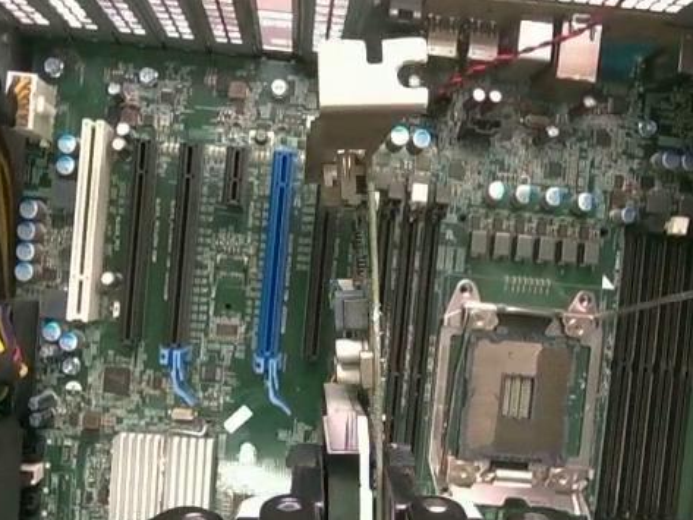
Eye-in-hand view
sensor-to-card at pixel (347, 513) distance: 13 centimeters
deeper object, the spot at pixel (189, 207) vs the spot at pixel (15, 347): The spot at pixel (189, 207)
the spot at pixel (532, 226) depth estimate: 27 centimeters
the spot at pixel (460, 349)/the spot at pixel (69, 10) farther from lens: The spot at pixel (460, 349)
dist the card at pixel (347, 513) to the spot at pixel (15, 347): 15 centimeters
